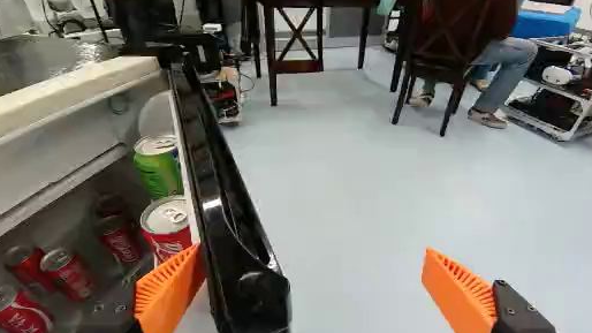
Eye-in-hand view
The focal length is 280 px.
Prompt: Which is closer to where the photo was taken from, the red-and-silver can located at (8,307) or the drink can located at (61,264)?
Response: It's the red-and-silver can.

